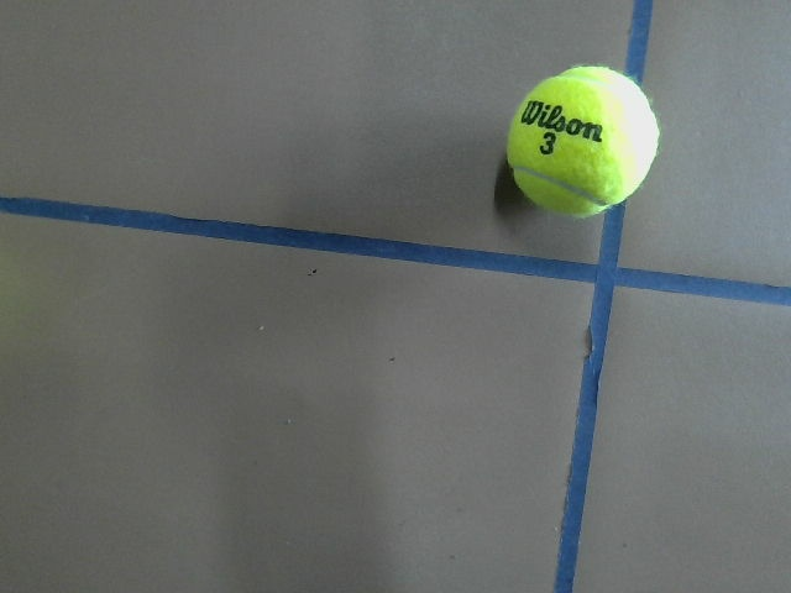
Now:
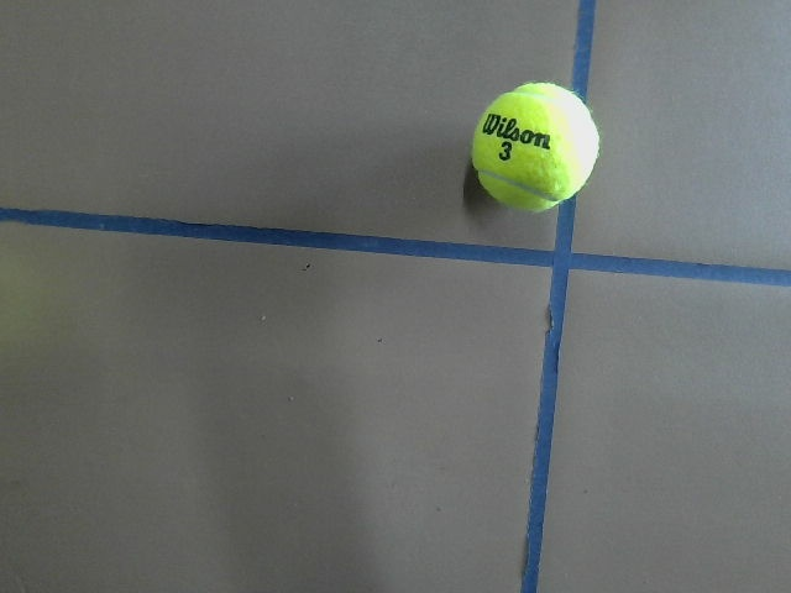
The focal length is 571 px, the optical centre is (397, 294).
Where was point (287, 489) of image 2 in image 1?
[280, 525]
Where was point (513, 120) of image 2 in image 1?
[558, 107]
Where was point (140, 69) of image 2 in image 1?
[137, 45]
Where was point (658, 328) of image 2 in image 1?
[716, 358]
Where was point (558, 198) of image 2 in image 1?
[607, 201]
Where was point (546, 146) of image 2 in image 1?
[597, 138]
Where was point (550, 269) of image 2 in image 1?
[593, 286]
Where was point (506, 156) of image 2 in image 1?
[548, 149]
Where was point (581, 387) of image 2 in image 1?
[624, 423]
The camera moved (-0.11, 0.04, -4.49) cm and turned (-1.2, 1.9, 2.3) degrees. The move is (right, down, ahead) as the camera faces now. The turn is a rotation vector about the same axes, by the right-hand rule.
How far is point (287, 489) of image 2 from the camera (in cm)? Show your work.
In image 1: (280, 525)
Lens distortion: small
With the camera's turn undone = (280, 525) rotated by (1.2, -1.9, -2.3) degrees = (270, 518)
Shift in y = 518 - 489 = 29 px
Pixels from centre = 518 - 294 = 224 px
Depth = (focal length * move down - pixels from centre * move ahead) / shift = (571 * 0.04 - 224 * (-4.49)) / 29 = (22.84 - (-1005.76)) / 29 = 1028.6 / 29 = 35.5 cm
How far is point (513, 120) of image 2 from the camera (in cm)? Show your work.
In image 1: (558, 107)
Lens distortion: small
With the camera's turn undone = (558, 107) rotated by (1.2, -1.9, -2.3) degrees = (531, 89)
Shift in y = 89 - 120 = -31 px
Pixels from centre = 89 - 294 = -205 px
Depth = (focal length * move down - pixels from centre * move ahead) / shift = (571 * 0.04 - (-205) * (-4.49)) / (-31) = (22.84 - 920.45) / (-31) = -897.61 / (-31) = 29.0 cm
